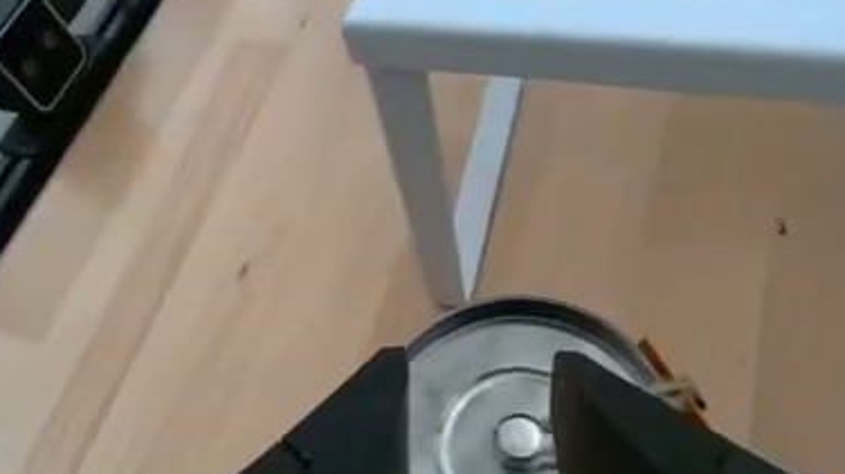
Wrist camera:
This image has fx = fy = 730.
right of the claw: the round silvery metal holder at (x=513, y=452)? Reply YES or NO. YES
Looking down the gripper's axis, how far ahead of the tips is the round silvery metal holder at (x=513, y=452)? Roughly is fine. Something like 5 centimetres.
